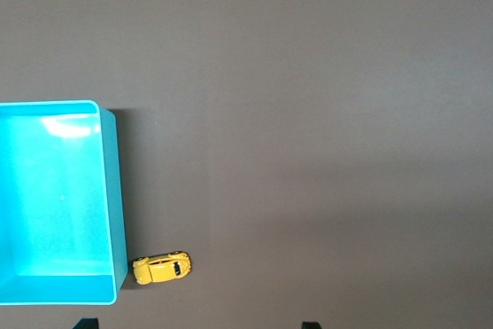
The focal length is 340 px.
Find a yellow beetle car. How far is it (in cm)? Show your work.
Location: (161, 268)
Edges: (133, 273), (190, 263)
Size in pixels = sqrt((190 - 133)^2 + (273 - 263)^2) = 58 px
True size: about 10.8 cm
Distance = focal length * true size / size in pixels = 340 * 10.8 / 58 = 63.3 cm
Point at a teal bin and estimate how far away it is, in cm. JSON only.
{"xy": [113, 207], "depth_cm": 56.7}
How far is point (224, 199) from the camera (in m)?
0.624
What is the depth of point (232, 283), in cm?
65.7
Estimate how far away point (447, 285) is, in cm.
65.1
